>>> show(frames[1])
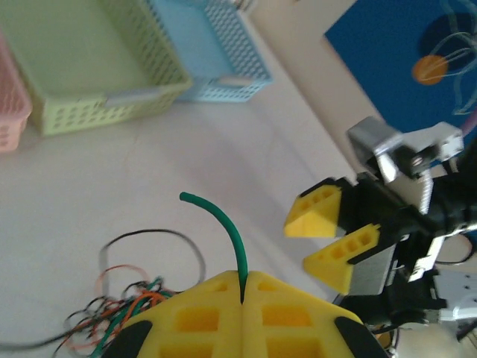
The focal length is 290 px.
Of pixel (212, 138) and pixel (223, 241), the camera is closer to pixel (223, 241).
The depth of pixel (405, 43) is sixty-three centimetres.
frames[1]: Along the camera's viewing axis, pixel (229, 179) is fifty-one centimetres out.
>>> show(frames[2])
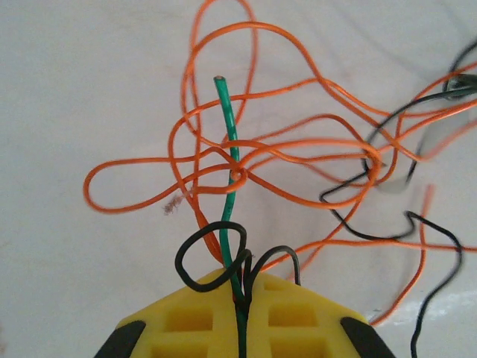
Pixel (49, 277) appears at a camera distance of sixteen centimetres.
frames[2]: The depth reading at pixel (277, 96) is fifteen centimetres.
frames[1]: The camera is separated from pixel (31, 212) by thirty-two centimetres.
